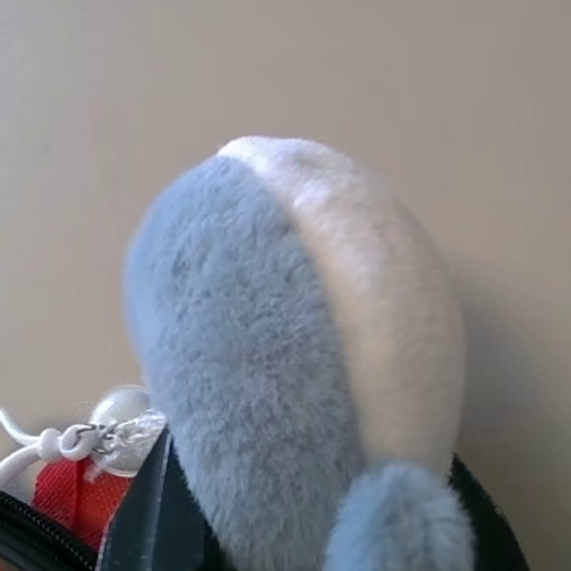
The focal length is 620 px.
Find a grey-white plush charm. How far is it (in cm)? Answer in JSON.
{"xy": [294, 321], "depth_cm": 8.8}
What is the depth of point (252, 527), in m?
0.086
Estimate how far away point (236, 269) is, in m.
0.093
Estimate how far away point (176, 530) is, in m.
0.087
